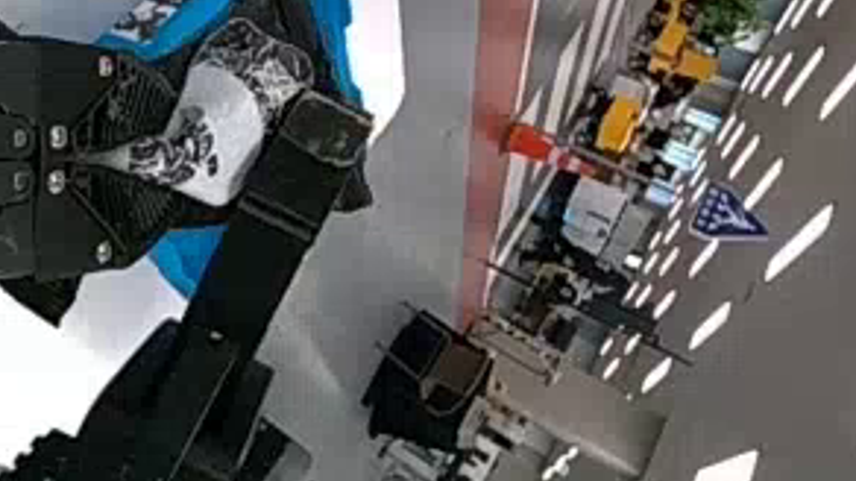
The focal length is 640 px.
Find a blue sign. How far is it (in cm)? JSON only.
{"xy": [725, 221], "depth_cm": 431.0}
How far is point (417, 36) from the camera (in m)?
2.885
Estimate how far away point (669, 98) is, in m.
9.918
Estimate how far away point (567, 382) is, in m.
7.082
